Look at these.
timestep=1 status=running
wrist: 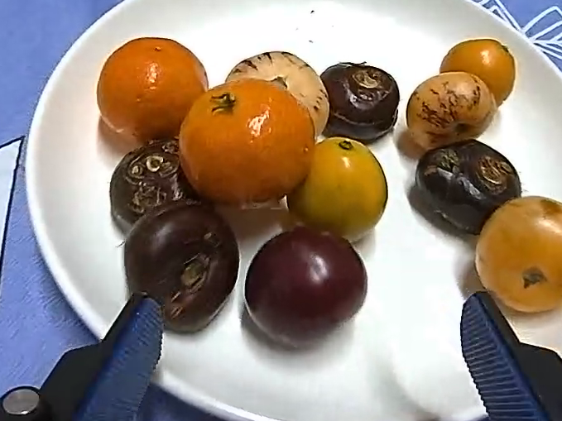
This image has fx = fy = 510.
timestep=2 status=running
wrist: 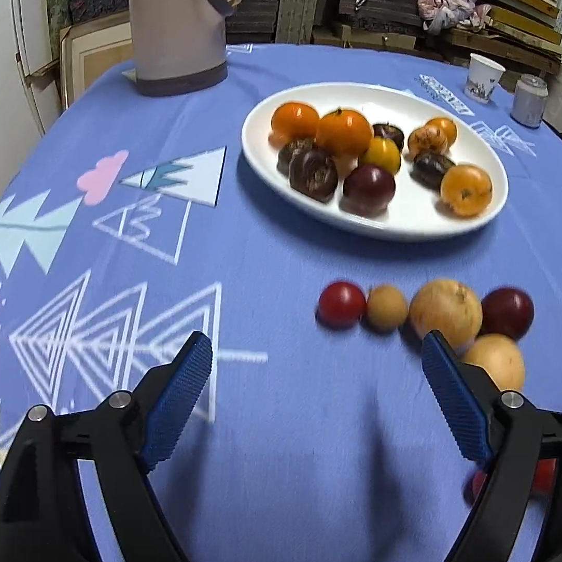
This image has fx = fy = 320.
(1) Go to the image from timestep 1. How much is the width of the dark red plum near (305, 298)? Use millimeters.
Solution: 41 millimeters
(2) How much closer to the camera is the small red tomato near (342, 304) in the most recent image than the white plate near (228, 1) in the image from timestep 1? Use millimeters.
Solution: 95 millimeters
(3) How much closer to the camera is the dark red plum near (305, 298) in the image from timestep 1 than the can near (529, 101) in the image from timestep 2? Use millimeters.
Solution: 286 millimeters
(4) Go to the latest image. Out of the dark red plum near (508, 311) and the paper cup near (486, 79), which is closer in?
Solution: the dark red plum
